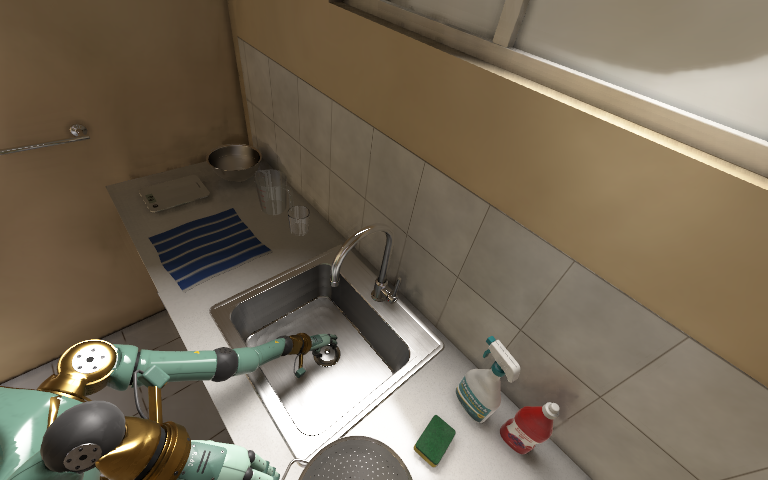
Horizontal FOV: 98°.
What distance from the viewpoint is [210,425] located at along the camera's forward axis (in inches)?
62.46

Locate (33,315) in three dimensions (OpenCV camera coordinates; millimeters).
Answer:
(-1569, 338, 1502)

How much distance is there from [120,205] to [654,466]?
176.2cm

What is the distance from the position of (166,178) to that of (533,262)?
1465 mm

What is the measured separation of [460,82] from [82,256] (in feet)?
5.728

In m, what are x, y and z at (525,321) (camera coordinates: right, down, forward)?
(0.333, 0.192, 0.789)

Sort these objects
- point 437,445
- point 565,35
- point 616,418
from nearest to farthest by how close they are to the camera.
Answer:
point 565,35, point 616,418, point 437,445

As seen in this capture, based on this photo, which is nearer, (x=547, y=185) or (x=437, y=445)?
(x=547, y=185)

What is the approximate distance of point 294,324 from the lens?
120.5 centimetres

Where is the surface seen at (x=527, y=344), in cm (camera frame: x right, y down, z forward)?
(34.7, 25.3, 81.2)

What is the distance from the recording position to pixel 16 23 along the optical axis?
984 millimetres

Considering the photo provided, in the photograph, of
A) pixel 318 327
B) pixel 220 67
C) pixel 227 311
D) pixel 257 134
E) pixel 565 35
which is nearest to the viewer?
pixel 565 35

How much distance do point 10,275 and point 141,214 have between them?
65.0 cm

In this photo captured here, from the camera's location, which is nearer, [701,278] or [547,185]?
[701,278]

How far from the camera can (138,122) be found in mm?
1331

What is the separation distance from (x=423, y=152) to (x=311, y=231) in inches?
25.42

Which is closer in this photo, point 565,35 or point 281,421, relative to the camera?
point 565,35

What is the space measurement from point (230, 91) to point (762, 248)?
5.631 feet

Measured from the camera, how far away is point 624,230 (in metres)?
0.556

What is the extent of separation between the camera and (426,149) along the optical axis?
81.6cm

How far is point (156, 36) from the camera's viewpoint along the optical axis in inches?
47.68

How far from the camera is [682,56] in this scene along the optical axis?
470 mm

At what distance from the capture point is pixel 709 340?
52.6 centimetres
